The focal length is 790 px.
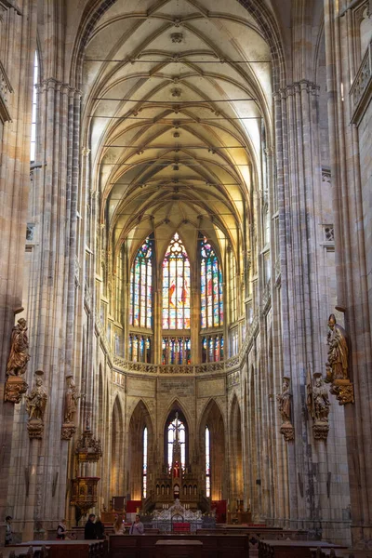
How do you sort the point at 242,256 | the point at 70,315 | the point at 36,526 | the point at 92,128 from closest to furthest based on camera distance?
the point at 36,526, the point at 70,315, the point at 92,128, the point at 242,256

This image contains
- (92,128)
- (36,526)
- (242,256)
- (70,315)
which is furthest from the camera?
(242,256)

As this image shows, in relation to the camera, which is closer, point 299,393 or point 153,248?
point 299,393

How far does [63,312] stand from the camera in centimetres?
2689

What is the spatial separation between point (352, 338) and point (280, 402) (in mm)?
10623

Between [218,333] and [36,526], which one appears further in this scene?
[218,333]

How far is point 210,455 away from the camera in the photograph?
52.3m

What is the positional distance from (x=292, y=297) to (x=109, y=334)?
2264cm

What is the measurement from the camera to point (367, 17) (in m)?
18.3

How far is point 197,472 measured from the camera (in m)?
50.4

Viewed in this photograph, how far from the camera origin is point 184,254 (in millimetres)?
55656

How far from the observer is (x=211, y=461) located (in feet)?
171

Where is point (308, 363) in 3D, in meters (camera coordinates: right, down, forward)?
(3.99, 2.74, 25.73)

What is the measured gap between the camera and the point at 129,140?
139ft

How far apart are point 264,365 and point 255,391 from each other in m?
5.20

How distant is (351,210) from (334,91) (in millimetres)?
3318

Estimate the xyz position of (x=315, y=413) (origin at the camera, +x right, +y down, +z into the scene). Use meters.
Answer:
(4.05, 4.19, 24.61)

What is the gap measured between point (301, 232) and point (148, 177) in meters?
21.7

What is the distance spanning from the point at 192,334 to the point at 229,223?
8.47 m

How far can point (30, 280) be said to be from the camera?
2567 cm

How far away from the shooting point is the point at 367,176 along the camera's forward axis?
16.8 metres

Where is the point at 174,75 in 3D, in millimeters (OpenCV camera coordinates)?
(-562, -9826, 38156)
